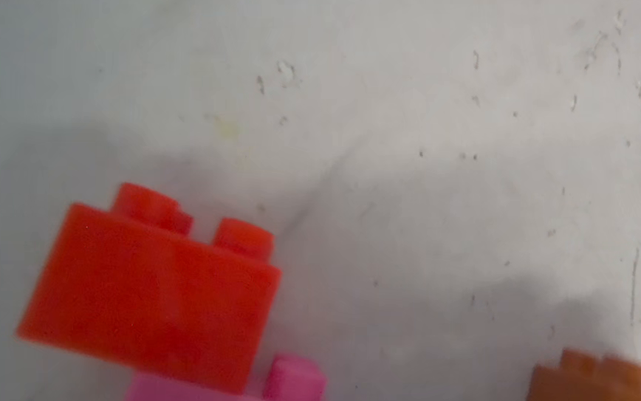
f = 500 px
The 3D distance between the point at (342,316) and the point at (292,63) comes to 2.2 in.
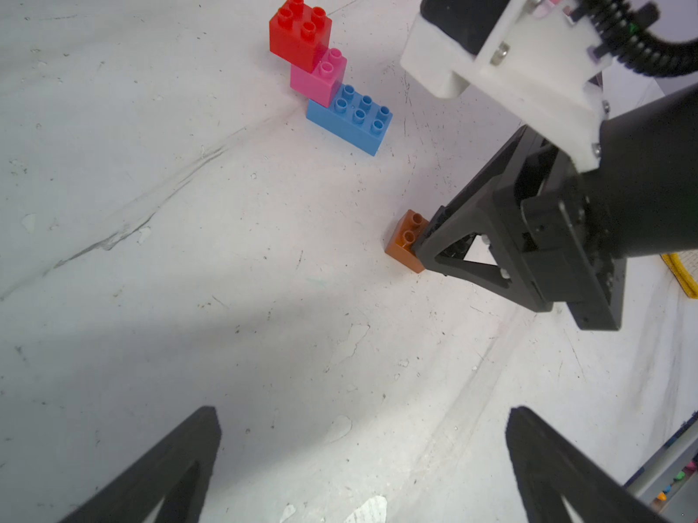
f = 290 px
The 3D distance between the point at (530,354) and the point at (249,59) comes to 12.6 in.
